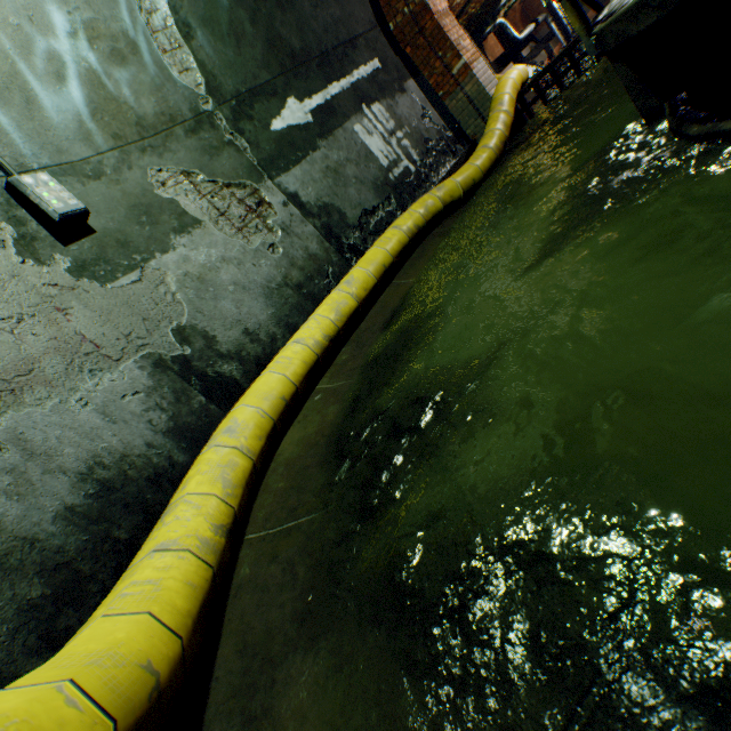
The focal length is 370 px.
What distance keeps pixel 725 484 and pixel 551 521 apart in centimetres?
49

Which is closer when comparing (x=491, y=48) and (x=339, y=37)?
(x=339, y=37)

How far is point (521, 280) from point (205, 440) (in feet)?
9.06

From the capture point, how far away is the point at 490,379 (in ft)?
7.15

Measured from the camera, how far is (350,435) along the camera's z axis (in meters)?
2.68

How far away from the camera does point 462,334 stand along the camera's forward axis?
295cm

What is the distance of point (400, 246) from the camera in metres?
4.84

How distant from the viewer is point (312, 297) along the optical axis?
14.6ft

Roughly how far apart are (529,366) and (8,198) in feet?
12.5

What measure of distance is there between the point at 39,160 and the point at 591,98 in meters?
6.95

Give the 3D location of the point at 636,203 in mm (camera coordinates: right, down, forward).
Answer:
(1755, -1046, 2365)

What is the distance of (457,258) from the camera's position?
414cm

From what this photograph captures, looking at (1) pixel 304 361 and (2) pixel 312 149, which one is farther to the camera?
(2) pixel 312 149

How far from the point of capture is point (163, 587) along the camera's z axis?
1.42 meters

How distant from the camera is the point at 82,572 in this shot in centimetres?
172

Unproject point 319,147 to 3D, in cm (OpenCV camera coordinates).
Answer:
(-65, -304, 510)

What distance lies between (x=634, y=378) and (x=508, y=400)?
58 cm

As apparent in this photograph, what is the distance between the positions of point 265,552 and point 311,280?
326 centimetres

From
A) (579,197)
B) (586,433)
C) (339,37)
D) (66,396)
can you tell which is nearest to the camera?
(586,433)

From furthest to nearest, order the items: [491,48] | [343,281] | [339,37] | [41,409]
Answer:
1. [491,48]
2. [339,37]
3. [343,281]
4. [41,409]

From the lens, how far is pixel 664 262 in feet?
5.86

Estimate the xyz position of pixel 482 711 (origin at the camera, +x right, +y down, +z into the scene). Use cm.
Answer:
(29, 85, 90)

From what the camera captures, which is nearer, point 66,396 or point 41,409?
point 41,409
